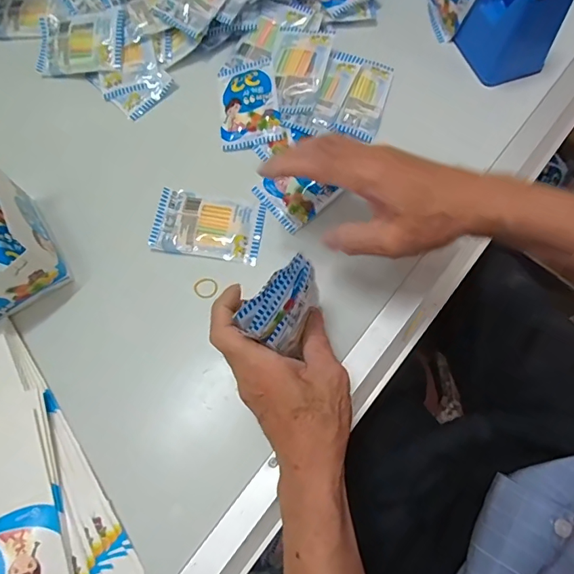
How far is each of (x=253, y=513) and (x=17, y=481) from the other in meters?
0.232

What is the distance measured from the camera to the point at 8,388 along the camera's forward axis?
0.375 metres

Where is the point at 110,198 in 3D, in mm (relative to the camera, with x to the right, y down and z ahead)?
(-225, -112, 576)

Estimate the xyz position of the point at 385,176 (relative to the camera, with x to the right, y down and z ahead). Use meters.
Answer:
(0.067, -0.075, 0.299)

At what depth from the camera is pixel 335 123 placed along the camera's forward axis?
17.61 inches

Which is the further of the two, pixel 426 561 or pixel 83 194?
pixel 83 194

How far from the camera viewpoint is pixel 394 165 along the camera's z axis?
0.301 m

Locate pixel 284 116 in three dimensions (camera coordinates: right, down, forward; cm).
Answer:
(-0.2, -17.3, 45.6)

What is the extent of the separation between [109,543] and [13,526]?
72mm

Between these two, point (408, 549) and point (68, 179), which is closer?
point (408, 549)

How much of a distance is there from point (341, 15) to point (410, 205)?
1.049 ft

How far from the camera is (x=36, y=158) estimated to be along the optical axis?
21.53 inches

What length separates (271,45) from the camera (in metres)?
0.480

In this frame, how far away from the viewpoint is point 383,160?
0.990ft

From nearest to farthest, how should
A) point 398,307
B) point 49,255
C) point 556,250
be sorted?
point 556,250 < point 49,255 < point 398,307

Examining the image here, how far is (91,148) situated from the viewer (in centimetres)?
56.6

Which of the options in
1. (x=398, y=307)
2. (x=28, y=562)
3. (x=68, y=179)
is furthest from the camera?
(x=68, y=179)

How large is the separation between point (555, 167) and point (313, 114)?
73.1cm

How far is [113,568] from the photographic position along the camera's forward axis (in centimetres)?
33.9

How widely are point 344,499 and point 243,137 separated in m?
0.347

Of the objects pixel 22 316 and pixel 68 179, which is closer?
pixel 22 316

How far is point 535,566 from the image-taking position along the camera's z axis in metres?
0.296

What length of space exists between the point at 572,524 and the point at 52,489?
37.9cm
